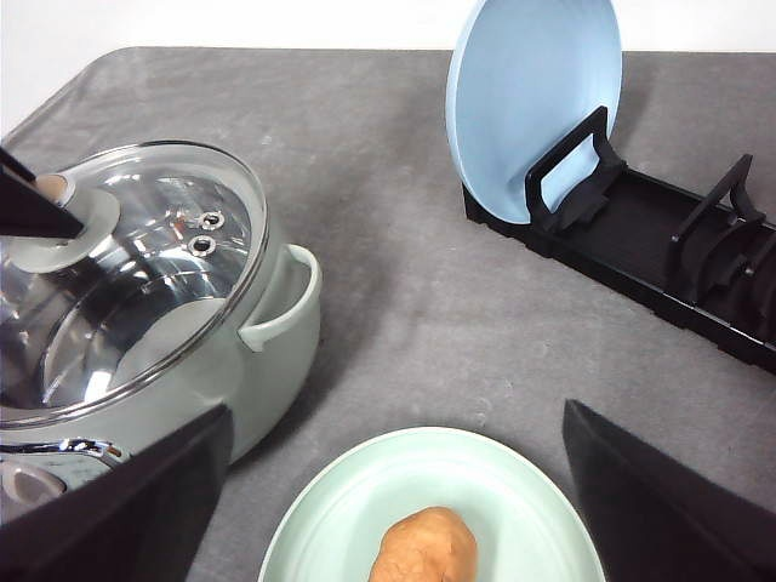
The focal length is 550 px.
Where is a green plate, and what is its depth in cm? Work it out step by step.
Position in the image: (531, 536)
Opposite edges: (292, 505), (570, 505)
Apparent size = 570 - 292 = 278 px
True size ≈ 17.2 cm
Distance from the camera = focal length × true size / apparent size = 550 × 17.2 / 278 = 34.0 cm
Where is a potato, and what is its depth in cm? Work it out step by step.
Position in the image: (429, 546)
Opposite edges: (382, 544), (475, 544)
Apparent size = 475 - 382 = 93 px
True size ≈ 5.3 cm
Distance from the camera = focal length × true size / apparent size = 550 × 5.3 / 93 = 31.3 cm
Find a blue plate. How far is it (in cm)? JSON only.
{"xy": [537, 63], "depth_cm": 45.1}
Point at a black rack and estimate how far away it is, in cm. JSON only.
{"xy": [694, 257], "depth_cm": 42.1}
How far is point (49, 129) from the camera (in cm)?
79.2
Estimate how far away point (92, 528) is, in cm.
7.5
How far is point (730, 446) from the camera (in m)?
0.352
